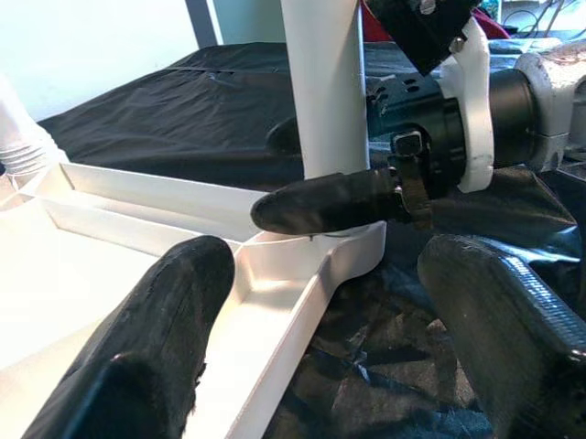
* **camera range to the point at (510, 139):** 173 millimetres
* **camera range to the point at (322, 57):** 167 millimetres
* **camera range to the point at (327, 270):** 204 millimetres
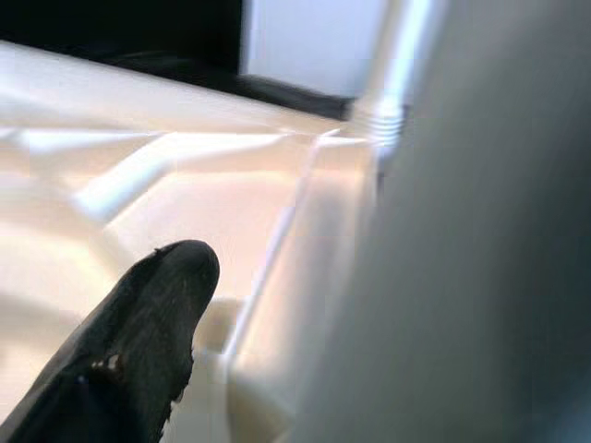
* **camera range to the point at (2, 191):** 220 millimetres
* **camera range to the point at (389, 31):** 304 millimetres
* **camera range to the point at (399, 55):** 308 millimetres
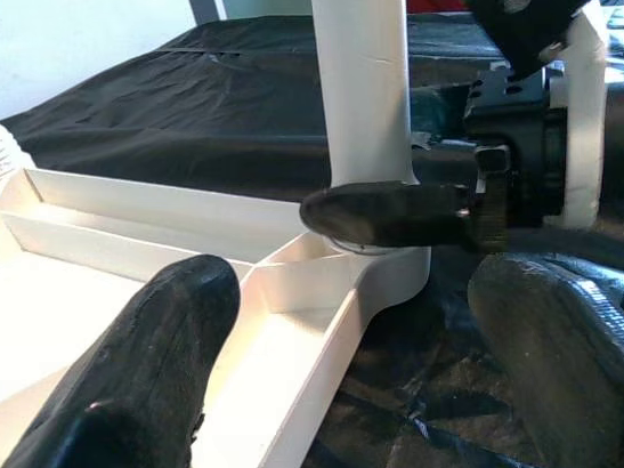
* **camera range to the point at (402, 202):** 180 millimetres
* **camera range to the point at (140, 314):** 71 millimetres
* **camera range to the point at (154, 139):** 416 millimetres
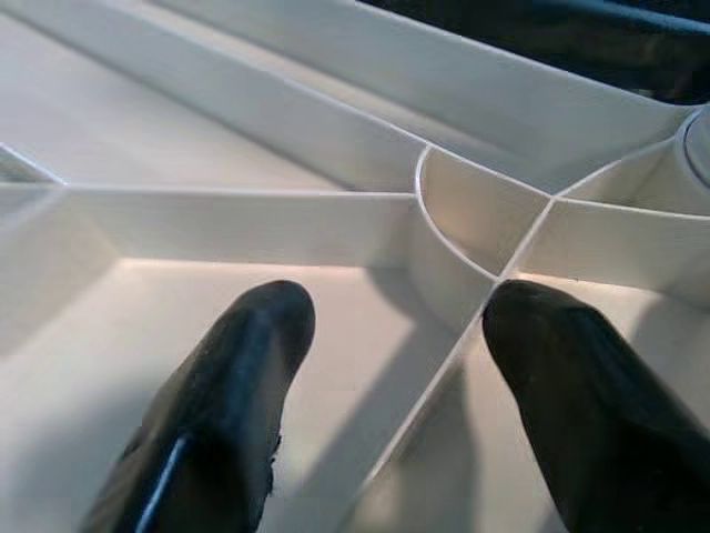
* **camera range to the point at (160, 410):** 60 millimetres
* **camera range to the point at (194, 390):** 61 millimetres
* **camera range to the point at (413, 227):** 132 millimetres
